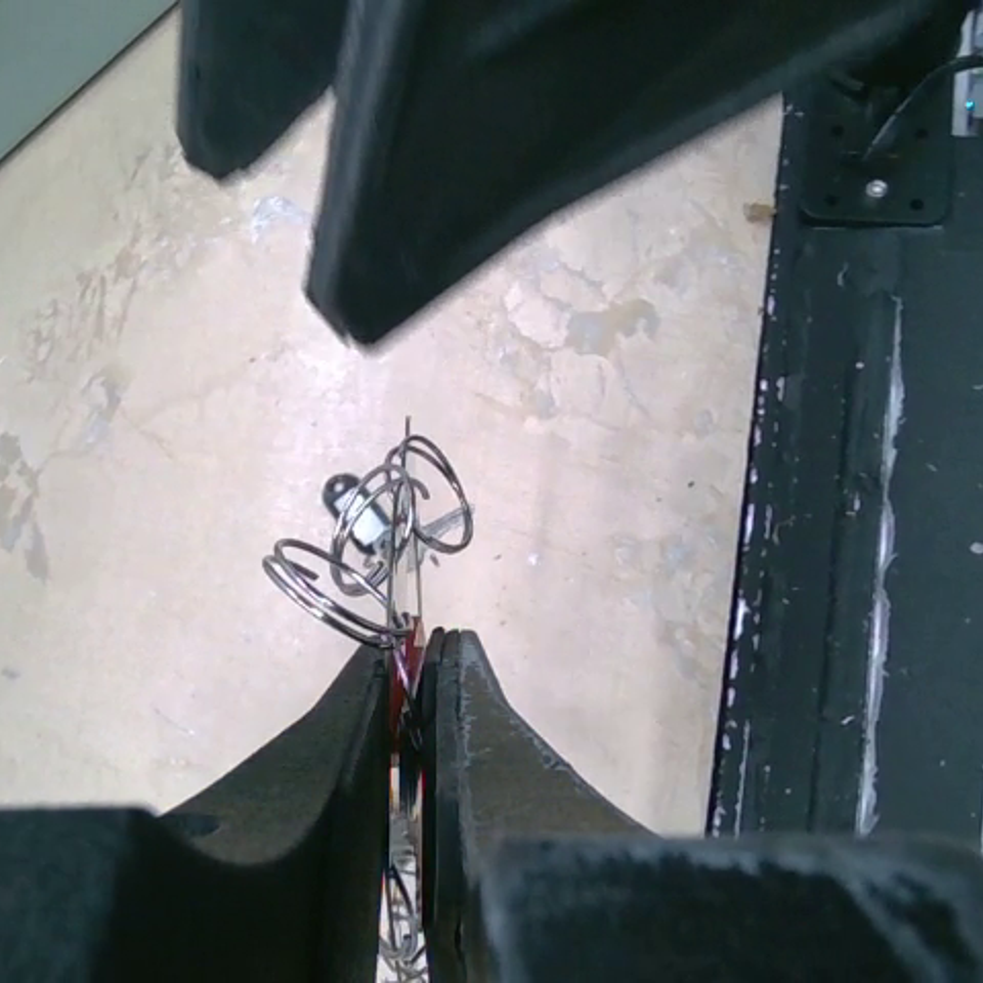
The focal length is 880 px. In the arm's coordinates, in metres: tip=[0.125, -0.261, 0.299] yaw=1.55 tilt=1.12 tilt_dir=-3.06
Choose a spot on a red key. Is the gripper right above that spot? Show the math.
Red key: at (410, 662)
Going straight down, the gripper lands at: (578, 707)
Offset right in the image ~ 0.000 m
Offset up in the image ~ -0.004 m
Image right, in the arm's axes = (cos(yaw), sin(yaw)) = (cos(1.55), sin(1.55)) = (0.021, 1.000)
Image up, in the arm's axes = (-sin(yaw), cos(yaw)) = (-1.000, 0.021)
Move = offset right * image right + offset up * image up = 0.000 * (0.021, 1.000) + (-0.004) * (-1.000, 0.021) = (0.004, 0.000) m
Goal = tip + move = (0.125, -0.261) + (0.004, 0.000) = (0.129, -0.261) m
Distance to move = sqrt(0.004**2 + 0.000**2) = 0.004 m
Lined up (within 0.02 m)? 0.004 < 0.02, so yes
